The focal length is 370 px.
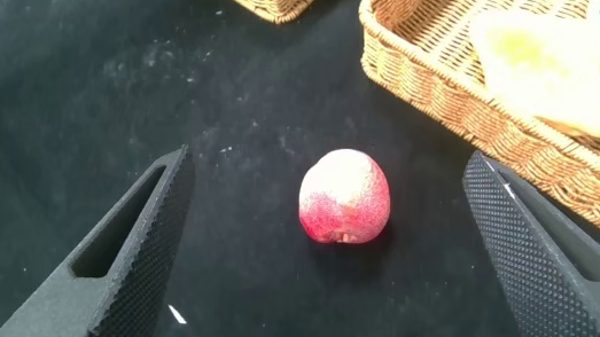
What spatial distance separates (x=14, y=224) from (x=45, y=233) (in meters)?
0.04

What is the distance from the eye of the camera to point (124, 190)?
359mm

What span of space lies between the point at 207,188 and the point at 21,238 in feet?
0.64

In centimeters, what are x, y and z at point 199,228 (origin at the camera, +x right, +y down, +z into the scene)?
(-9.0, 5.4, 33.0)

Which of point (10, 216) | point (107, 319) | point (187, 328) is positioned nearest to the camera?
point (107, 319)

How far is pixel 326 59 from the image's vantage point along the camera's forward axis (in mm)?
376

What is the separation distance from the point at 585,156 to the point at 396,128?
141 mm

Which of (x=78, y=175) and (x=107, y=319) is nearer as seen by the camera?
(x=107, y=319)

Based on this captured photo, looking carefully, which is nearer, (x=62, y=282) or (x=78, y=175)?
(x=62, y=282)

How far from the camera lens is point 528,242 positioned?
0.08 m

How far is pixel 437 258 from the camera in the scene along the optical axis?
11.30 inches

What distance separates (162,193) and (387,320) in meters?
0.23

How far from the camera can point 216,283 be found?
1.017 ft

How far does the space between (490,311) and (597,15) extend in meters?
0.27

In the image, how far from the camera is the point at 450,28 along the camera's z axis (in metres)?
0.36

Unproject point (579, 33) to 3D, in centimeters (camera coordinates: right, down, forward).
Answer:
(20.0, -9.6, 26.5)

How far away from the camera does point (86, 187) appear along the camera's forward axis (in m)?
0.37

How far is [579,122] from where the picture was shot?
0.24 meters

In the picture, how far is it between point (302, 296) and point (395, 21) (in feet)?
0.86

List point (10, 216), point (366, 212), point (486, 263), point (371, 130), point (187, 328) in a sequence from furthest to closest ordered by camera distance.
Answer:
point (10, 216)
point (371, 130)
point (187, 328)
point (486, 263)
point (366, 212)

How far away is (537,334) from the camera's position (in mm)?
77

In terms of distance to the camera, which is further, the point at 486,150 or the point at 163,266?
the point at 486,150

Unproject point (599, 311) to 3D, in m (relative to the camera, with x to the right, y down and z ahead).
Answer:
(0.053, 0.025, 0.064)
